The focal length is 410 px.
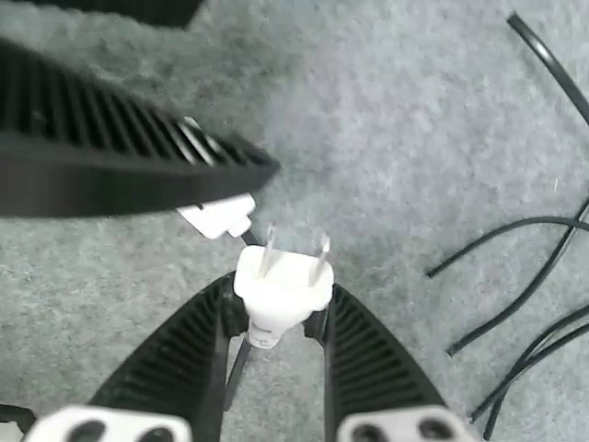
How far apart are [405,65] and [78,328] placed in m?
0.21

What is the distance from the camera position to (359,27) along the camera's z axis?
197mm

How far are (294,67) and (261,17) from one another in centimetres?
2.5

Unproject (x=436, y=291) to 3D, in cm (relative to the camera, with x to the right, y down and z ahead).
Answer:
(7.8, 4.1, 24.4)

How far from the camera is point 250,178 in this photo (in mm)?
88

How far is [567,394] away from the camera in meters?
0.29

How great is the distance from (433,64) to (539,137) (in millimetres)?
77

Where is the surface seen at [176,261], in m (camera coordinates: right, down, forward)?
(-0.064, 0.020, 0.208)

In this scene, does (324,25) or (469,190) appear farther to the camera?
(469,190)

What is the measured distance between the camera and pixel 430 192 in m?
0.23

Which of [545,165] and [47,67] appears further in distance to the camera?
[545,165]

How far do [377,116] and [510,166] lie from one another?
8.5cm

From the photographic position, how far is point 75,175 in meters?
0.06

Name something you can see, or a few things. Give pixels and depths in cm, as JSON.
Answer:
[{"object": "white plug", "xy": [281, 277], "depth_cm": 11.3}]

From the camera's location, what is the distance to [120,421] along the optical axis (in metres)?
0.07

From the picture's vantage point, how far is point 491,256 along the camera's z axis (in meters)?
0.25

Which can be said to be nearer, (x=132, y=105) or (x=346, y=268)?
(x=132, y=105)

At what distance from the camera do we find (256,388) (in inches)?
9.27
